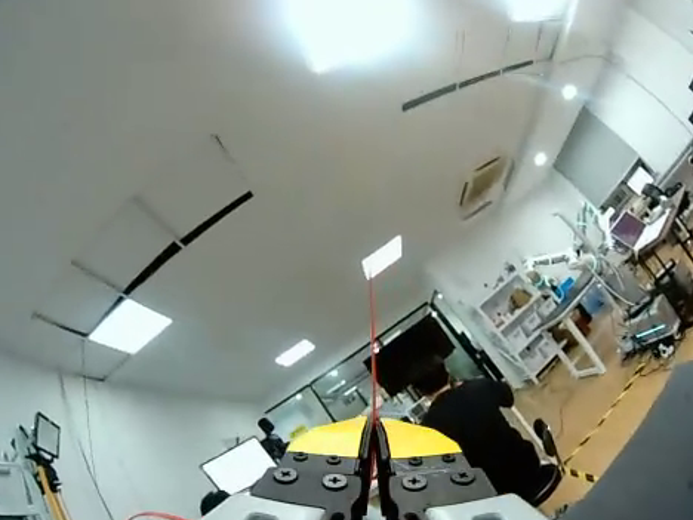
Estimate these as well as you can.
The scene depth at the spot at pixel [274, 316] is 3.5 m.
Of the spot at pixel [507, 83] and the spot at pixel [556, 181], the more remote from the camera is the spot at pixel [556, 181].
In the depth comparison of the spot at pixel [508, 45] and the spot at pixel [246, 77], the closer one is the spot at pixel [246, 77].
The spot at pixel [613, 148] lies at roughly 3.4 m from the camera.
The spot at pixel [542, 403] and the spot at pixel [507, 83] sit about 3.5 m from each other.
In this image, the depth of the spot at pixel [542, 403] is roughly 2.7 m.
The segment joining the spot at pixel [274, 316] and the spot at pixel [246, 77] has a length of 2.7 m.
